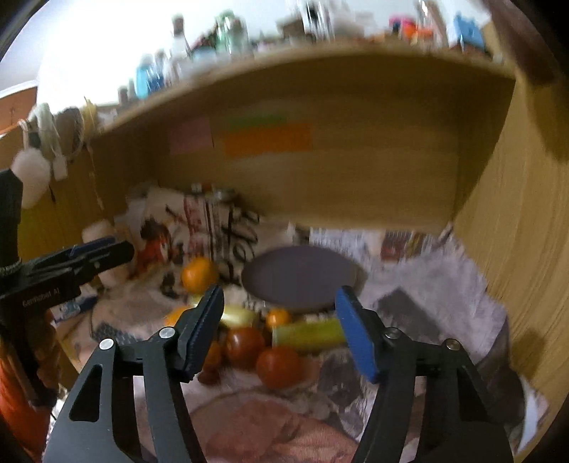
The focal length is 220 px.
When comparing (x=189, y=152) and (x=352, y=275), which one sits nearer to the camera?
(x=352, y=275)

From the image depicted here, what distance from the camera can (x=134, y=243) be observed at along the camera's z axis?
45.8cm

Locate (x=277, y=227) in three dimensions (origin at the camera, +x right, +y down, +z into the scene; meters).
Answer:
(-0.002, -0.018, 0.469)

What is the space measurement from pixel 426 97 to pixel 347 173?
0.788 feet

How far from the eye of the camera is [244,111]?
42.3cm

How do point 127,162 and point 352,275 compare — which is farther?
point 127,162

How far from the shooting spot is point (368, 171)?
1.313 ft

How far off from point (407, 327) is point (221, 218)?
380mm

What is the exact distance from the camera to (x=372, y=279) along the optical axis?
1.143 feet

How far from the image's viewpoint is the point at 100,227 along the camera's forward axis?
1.179ft

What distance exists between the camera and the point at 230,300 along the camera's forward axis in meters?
0.34

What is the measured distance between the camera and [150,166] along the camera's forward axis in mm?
549

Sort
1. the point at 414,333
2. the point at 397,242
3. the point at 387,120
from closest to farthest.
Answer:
1. the point at 414,333
2. the point at 387,120
3. the point at 397,242

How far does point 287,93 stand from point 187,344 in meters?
0.45

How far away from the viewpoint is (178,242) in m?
0.46

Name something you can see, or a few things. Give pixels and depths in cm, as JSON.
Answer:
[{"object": "dark round plate", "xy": [299, 279], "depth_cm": 36.6}]

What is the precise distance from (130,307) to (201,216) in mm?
230

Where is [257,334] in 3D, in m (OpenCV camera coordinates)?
(-0.023, 0.109, 0.227)
